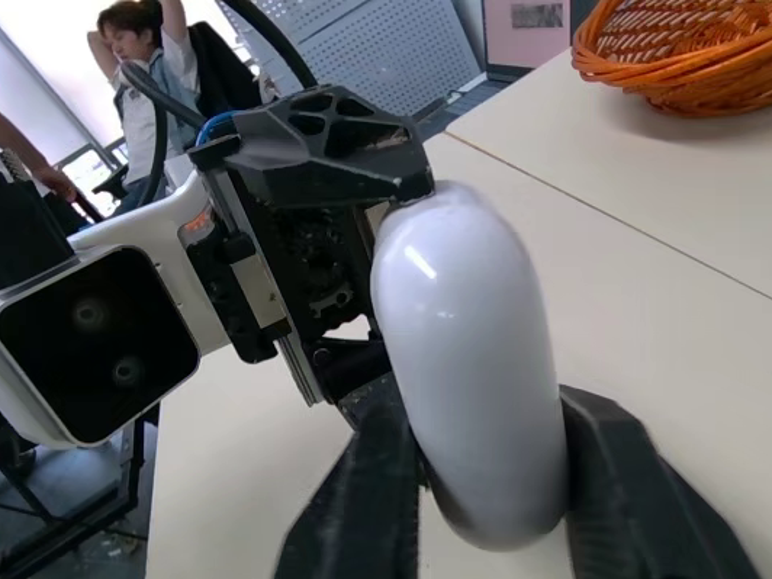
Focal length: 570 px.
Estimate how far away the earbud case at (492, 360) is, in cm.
7.5
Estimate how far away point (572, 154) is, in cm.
47.5
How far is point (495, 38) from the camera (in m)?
1.04
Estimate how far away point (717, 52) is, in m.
0.34
